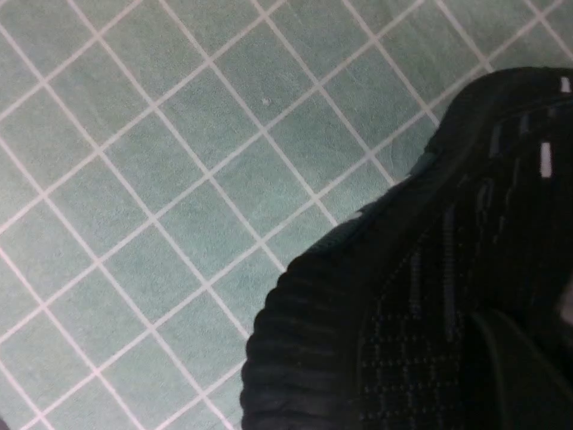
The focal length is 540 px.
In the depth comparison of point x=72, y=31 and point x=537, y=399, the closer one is point x=537, y=399.
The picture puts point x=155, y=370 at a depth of 0.316m.
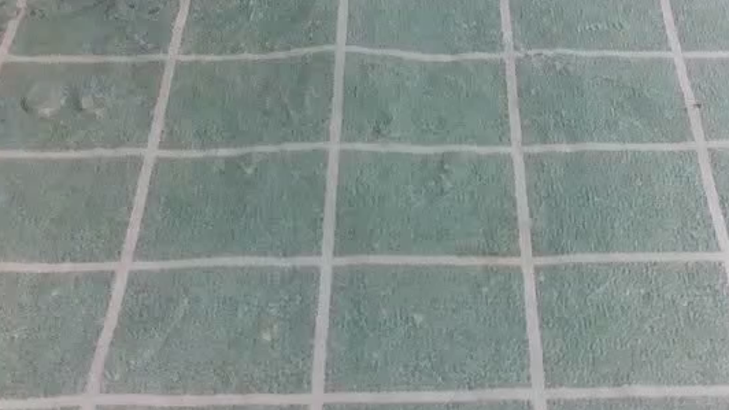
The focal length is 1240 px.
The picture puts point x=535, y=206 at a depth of 0.307m.
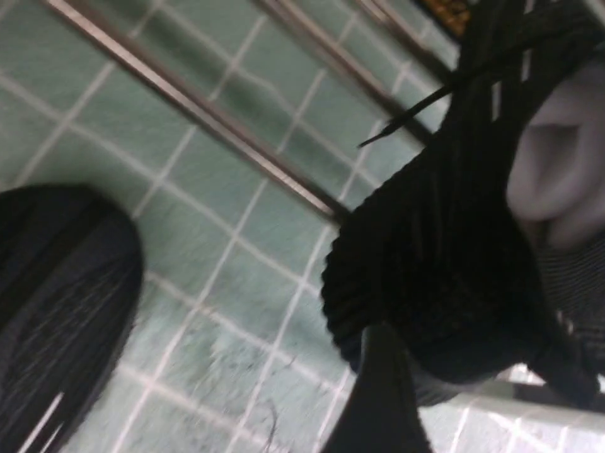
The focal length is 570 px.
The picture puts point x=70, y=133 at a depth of 0.264m.
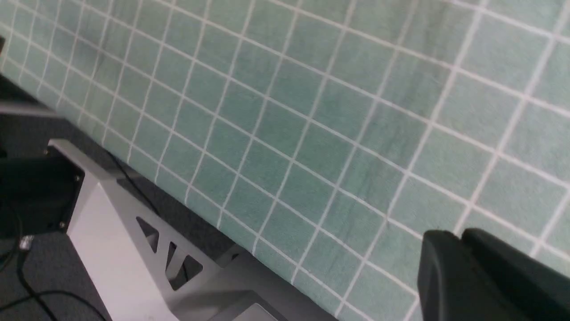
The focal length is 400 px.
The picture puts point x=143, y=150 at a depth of 0.459m.
